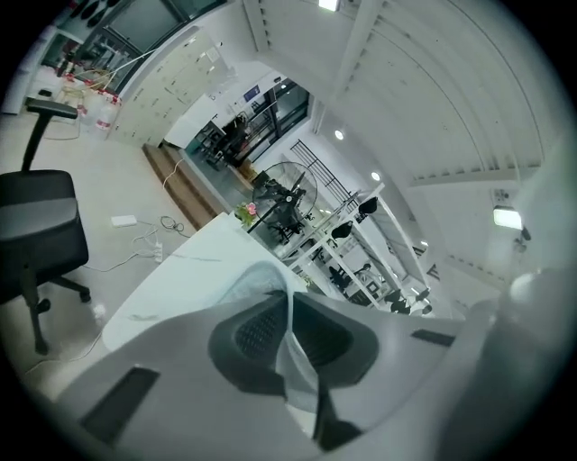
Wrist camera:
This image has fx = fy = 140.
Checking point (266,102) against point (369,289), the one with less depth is point (369,289).
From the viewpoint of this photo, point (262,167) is 5.85 metres away.
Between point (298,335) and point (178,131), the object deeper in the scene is point (178,131).
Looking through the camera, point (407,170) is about 1.71 metres away.
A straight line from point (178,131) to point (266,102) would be 3.02 metres long.
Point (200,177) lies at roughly 2.04 metres from the camera.
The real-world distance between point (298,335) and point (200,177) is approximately 2.64 metres.
